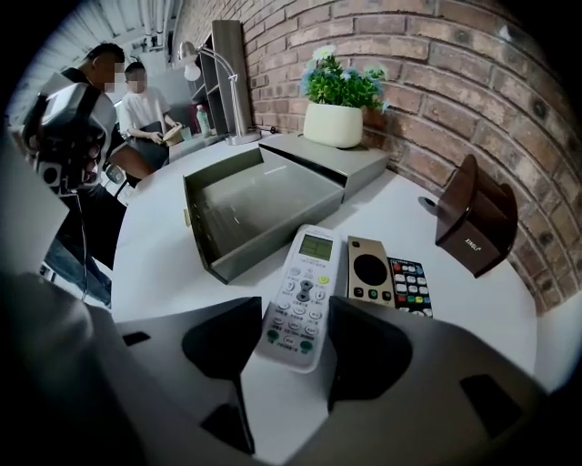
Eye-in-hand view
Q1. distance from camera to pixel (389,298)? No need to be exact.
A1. About 4 inches.

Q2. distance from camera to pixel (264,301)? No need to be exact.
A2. About 5 inches.

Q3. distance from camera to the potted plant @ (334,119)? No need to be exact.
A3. About 8 inches.

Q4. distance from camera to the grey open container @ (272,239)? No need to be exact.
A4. About 5 inches.

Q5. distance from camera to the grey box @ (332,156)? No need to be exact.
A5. About 9 inches.

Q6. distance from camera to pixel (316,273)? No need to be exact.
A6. About 4 inches.

